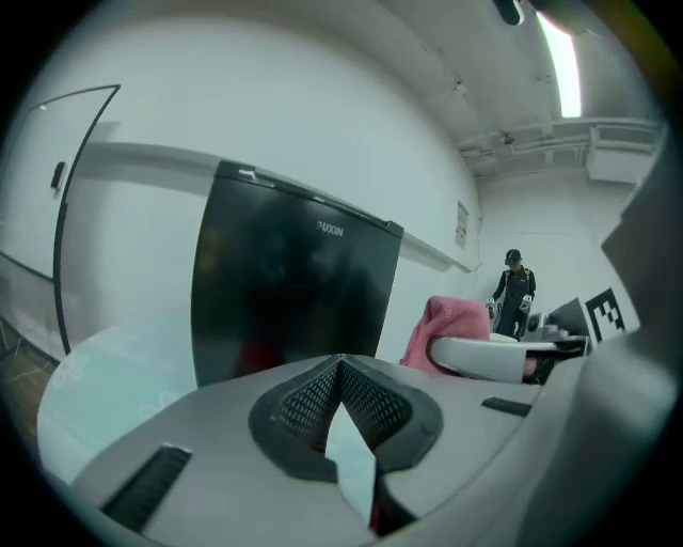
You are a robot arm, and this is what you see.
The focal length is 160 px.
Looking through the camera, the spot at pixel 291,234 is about 24.6 cm away.
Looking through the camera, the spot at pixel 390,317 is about 138.4 cm away.
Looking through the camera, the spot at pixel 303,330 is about 27.9 cm away.
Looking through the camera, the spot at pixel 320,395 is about 7.9 cm away.
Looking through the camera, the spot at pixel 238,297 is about 22.1 cm away.
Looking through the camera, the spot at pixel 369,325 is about 36.0 cm away.
